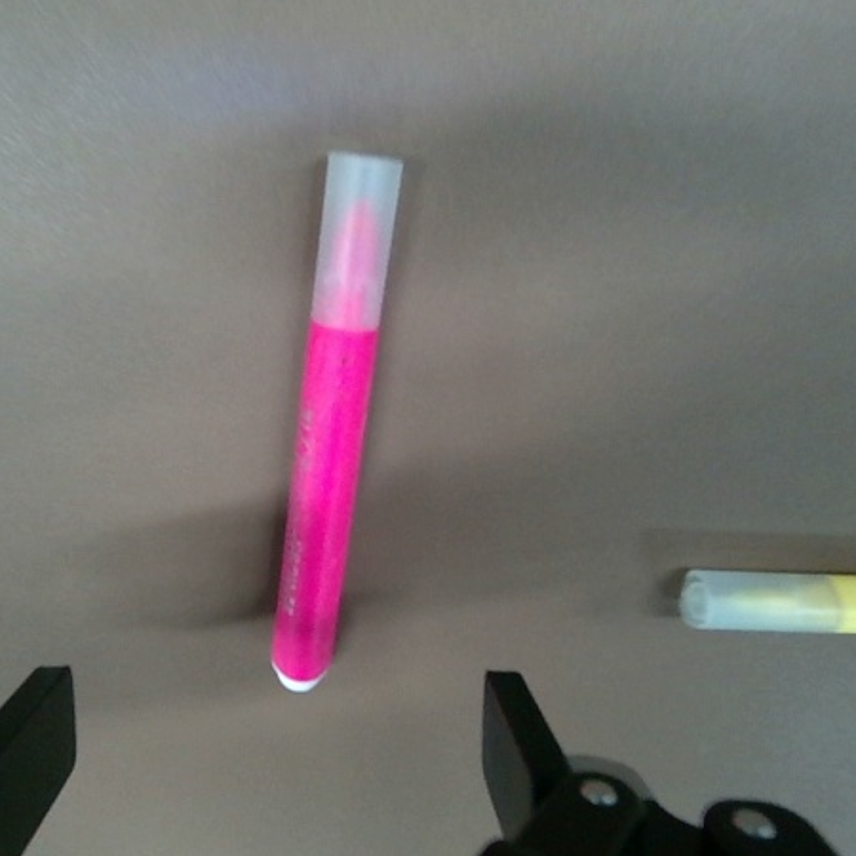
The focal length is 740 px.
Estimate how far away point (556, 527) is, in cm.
18.9
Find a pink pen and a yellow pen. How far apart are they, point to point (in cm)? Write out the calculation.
Pink pen: pixel (335, 506), depth: about 17.3 cm
Yellow pen: pixel (817, 603), depth: about 18.9 cm
Gap across the image: about 12.8 cm
Depth gap = 18.9 - 17.3 = 1.6 cm
Distance = sqrt(gap across the image^2 + depth gap^2) = sqrt(12.8^2 + 1.6^2) = 12.9 cm
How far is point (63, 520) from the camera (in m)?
0.19
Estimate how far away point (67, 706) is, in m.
0.15
